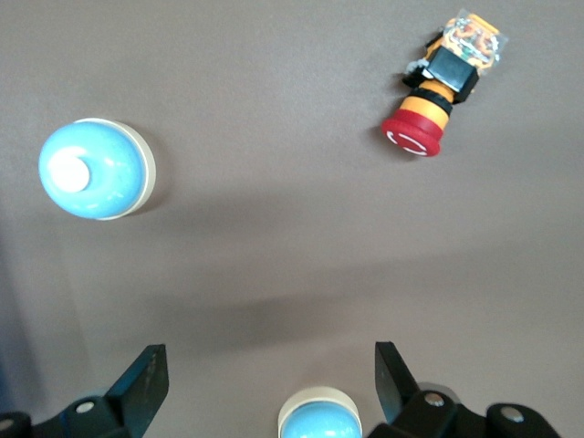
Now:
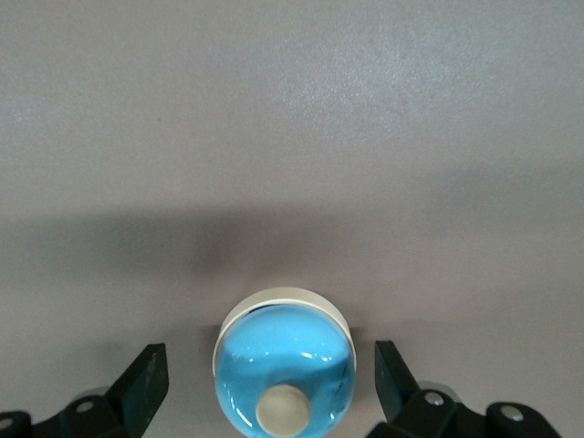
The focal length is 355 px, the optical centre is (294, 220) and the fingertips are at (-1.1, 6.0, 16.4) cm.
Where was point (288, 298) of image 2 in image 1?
[319, 397]
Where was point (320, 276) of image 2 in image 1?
[337, 379]
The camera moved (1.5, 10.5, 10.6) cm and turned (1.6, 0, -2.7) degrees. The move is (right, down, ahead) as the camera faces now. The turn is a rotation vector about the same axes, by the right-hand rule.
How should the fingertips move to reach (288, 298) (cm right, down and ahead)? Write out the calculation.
Same point in image 1: (319, 397)
Lens distortion: small
Corrected for the turn = (319, 397) rotated by (-1.6, 0, 2.7) degrees = (311, 411)
Parallax in y = 411 − 298 = 113 px
Pixels from centre = 411 − 220 = 191 px
Depth = (focal length × move down − pixels from centre × move ahead) ÷ parallax = (355 × 10.5 − 191 × 10.6) ÷ 113 = (3727.5 − 2024.6) ÷ 113 = 1702.9 ÷ 113 = 15.1 cm
Right of the camera = (x − centre x) × depth ÷ focal length = (288 − 294) × 15.1 ÷ 355 = -0.3 cm
Down from the camera = (y − centre y) × depth ÷ focal length = (298 − 220) × 15.1 ÷ 355 = 3.3 cm
Offset = (right, down, depth) − fingertips = (-0.3, 3.3, 15.1) − (-1.1, 6.0, 16.4) = (0.8, -2.7, -1.3) cm
If I closed now, would that point be between the fingertips? no
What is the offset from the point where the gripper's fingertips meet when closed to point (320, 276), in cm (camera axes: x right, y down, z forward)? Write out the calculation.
Same point in image 1: (337, 379)
Lens distortion: small
Corrected for the turn = (337, 379) rotated by (-1.6, 0, 2.7) degrees = (330, 393)
Parallax in y = 393 − 276 = 117 px
Pixels from centre = 393 − 220 = 173 px
Depth = (focal length × move down − pixels from centre × move ahead) ÷ parallax = (355 × 10.5 − 173 × 10.6) ÷ 117 = (3727.5 − 1833.8) ÷ 117 = 1893.7 ÷ 117 = 16.2 cm
Right of the camera = (x − centre x) × depth ÷ focal length = (320 − 294) × 16.2 ÷ 355 = 1.2 cm
Down from the camera = (y − centre y) × depth ÷ focal length = (276 − 220) × 16.2 ÷ 355 = 2.6 cm
Offset = (right, down, depth) − fingertips = (1.2, 2.6, 16.2) − (-1.1, 6.0, 16.4) = (2.3, -3.4, -0.2) cm
If I closed now, would that point be between the fingertips? no
